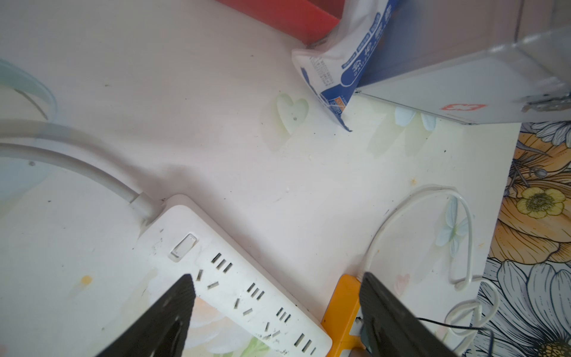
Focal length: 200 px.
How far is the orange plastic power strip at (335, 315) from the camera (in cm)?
24.1
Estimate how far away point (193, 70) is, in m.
0.15
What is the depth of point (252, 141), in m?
0.17
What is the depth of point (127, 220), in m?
0.14
